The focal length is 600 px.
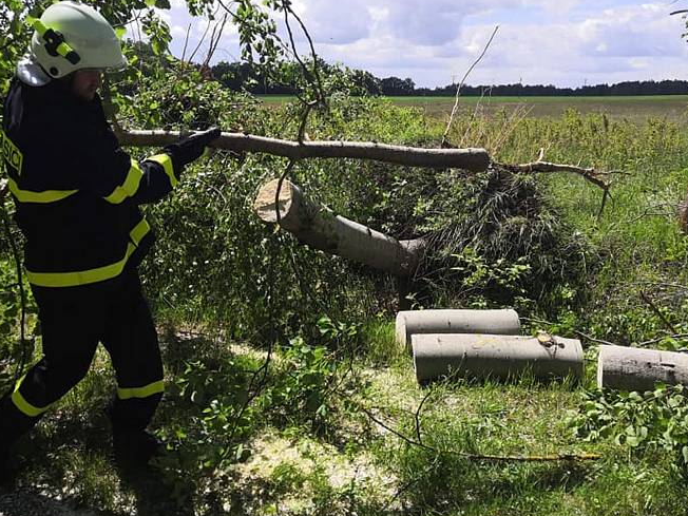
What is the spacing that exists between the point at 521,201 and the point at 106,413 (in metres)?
3.98

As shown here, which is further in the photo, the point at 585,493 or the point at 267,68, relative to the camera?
the point at 267,68

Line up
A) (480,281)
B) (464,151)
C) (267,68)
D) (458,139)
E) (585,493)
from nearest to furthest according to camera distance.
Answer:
(585,493) → (464,151) → (267,68) → (480,281) → (458,139)

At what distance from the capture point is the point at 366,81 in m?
6.35

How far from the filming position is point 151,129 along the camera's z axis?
3.86m

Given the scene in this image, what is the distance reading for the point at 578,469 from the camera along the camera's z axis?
3.05 m

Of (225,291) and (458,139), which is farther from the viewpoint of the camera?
(458,139)

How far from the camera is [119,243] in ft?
8.62

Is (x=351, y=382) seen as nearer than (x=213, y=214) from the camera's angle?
Yes

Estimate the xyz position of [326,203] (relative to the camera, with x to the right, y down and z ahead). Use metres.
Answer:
(-0.15, -0.48, 5.22)

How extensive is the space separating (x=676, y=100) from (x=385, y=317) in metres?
35.7

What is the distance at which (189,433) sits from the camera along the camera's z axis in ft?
10.7

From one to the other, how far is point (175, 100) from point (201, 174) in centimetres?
80

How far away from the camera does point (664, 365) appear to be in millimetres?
3694

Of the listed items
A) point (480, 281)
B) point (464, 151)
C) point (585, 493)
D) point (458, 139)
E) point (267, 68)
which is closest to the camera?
point (585, 493)

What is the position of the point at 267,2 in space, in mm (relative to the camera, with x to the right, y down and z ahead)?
(-470, -1563, 3665)

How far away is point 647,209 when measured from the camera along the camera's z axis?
5940 mm

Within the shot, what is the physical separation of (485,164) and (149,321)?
2127 mm

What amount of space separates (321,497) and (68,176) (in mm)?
1807

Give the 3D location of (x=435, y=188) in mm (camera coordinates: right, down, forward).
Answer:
(872, -668, 5790)

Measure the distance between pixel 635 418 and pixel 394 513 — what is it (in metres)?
1.21

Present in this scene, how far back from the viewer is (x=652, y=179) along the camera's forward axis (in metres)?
7.97

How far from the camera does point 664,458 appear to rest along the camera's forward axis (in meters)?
3.05
